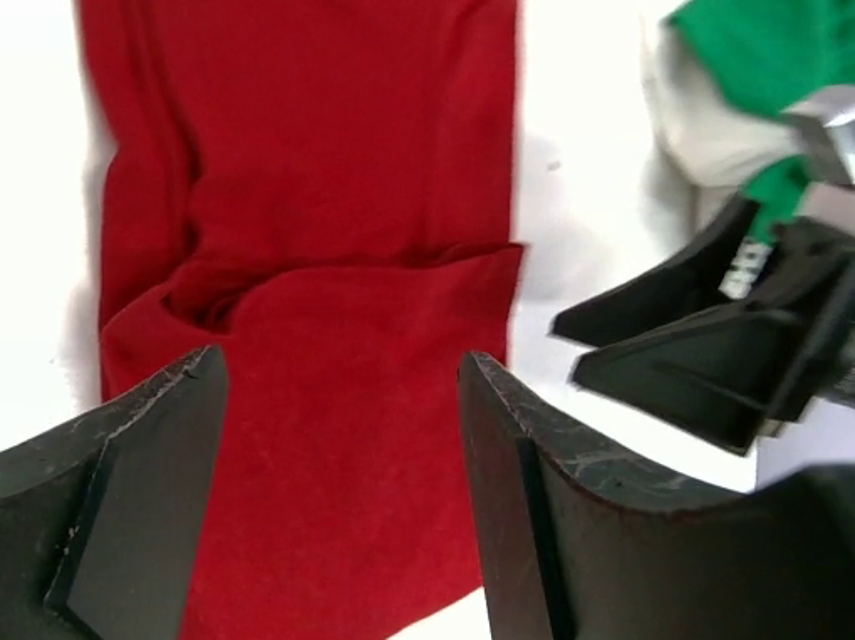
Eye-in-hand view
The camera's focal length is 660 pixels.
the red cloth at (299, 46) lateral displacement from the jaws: 2.5 centimetres to the left
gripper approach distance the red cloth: 19.4 centimetres
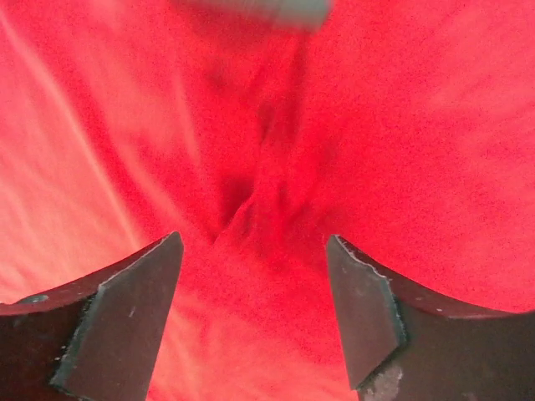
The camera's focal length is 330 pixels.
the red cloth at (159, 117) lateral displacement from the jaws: 6.2 centimetres to the left
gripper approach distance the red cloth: 8.8 centimetres
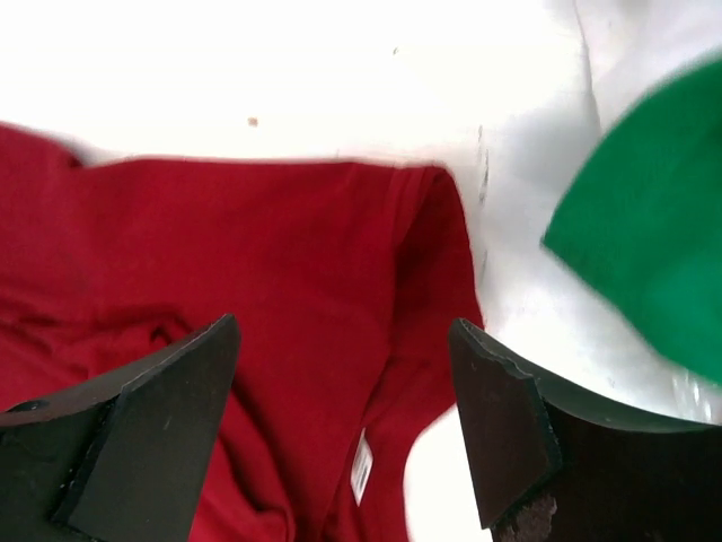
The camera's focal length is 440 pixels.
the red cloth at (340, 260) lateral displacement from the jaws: 0.4 centimetres to the left
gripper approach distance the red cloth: 5.7 centimetres
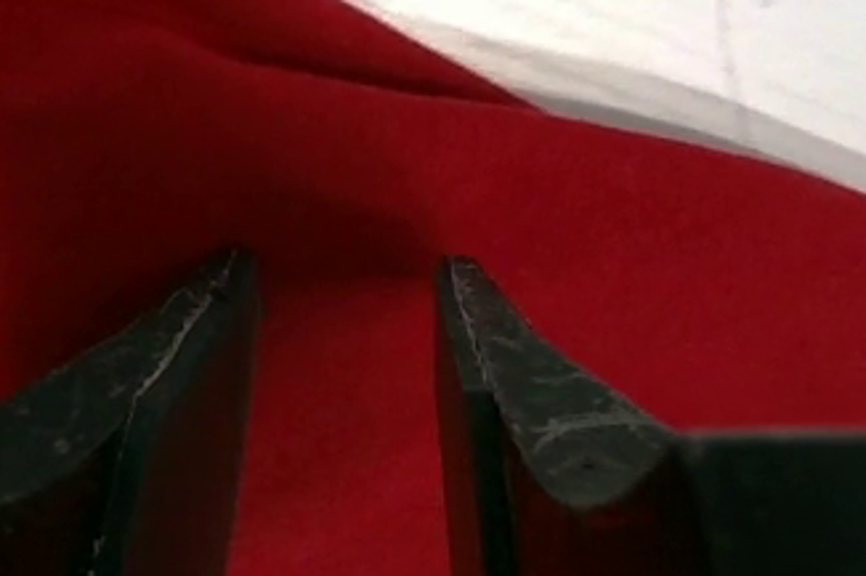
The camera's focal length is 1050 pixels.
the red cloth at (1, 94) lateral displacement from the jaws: 4.3 centimetres to the left
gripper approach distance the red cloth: 0.8 centimetres
